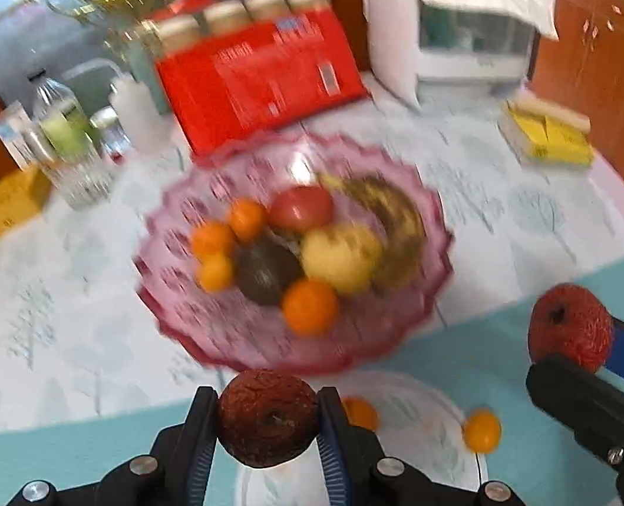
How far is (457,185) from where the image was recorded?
1.417ft

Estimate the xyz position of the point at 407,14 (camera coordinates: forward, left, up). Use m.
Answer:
(0.405, -0.140, 0.329)

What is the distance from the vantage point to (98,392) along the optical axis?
28.6cm

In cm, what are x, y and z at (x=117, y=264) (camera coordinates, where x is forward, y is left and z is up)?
(38.3, 22.7, -0.8)

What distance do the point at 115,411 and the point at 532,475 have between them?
0.383m

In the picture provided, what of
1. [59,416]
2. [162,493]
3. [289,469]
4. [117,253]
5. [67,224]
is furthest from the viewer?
[67,224]

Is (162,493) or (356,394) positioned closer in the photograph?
(162,493)

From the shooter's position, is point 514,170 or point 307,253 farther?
point 514,170

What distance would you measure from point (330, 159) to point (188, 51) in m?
0.228

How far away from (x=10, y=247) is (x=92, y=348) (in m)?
0.292

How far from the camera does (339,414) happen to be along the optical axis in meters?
0.097

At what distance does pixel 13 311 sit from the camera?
1.147ft

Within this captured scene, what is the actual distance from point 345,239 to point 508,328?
18.4cm

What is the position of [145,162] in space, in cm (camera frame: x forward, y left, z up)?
(50.4, 24.8, 14.6)

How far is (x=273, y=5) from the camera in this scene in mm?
427

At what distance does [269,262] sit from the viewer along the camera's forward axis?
302 mm

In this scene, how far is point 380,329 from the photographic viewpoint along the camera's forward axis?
0.255 m

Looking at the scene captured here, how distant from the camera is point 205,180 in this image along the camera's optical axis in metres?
0.373

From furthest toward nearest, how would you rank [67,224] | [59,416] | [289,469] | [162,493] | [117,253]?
[67,224] > [117,253] > [59,416] > [289,469] > [162,493]

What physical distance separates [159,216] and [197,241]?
0.053m

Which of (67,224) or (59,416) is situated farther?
(67,224)

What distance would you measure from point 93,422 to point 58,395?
0.196 feet

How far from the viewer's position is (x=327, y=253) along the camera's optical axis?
29.4 cm
